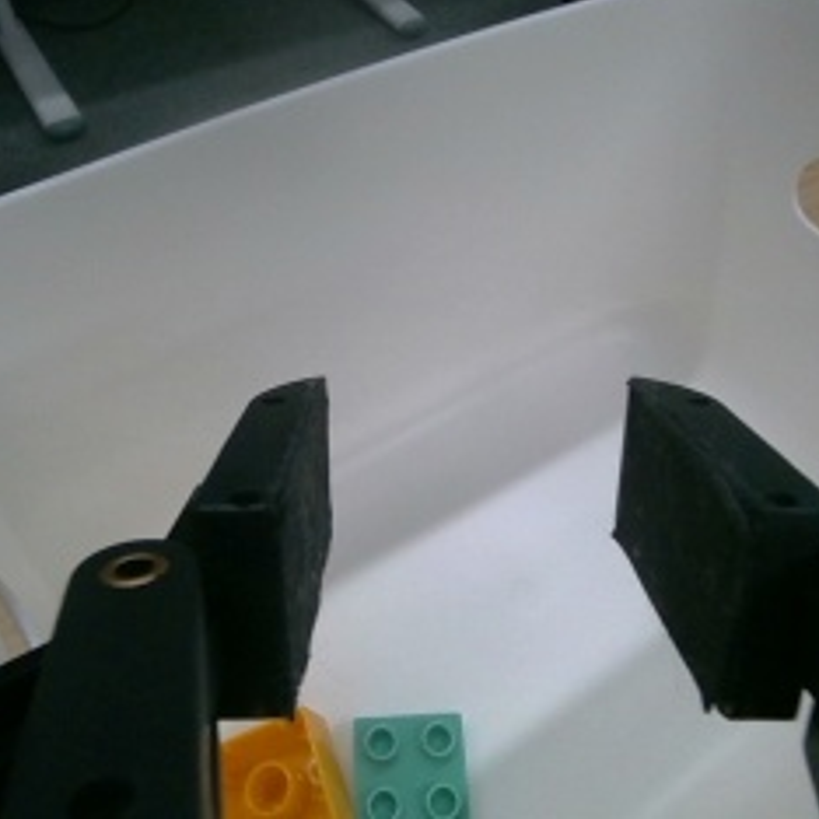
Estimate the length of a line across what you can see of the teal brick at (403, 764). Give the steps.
Physical span ≈ 3.0 cm
Edges: (355, 764), (463, 764)
Span in the image = 463 - 355 = 108 px
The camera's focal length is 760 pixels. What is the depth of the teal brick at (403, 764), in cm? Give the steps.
Distance from the camera = focal length * physical span / span in the image = 760 * 3.0 / 108 = 21.1 cm
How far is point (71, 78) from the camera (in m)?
1.511
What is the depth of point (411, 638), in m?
0.246
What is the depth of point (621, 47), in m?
0.215
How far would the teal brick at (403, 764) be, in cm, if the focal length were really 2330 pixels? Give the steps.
Distance from the camera = focal length * physical span / span in the image = 2330 * 3.0 / 108 = 64.7 cm
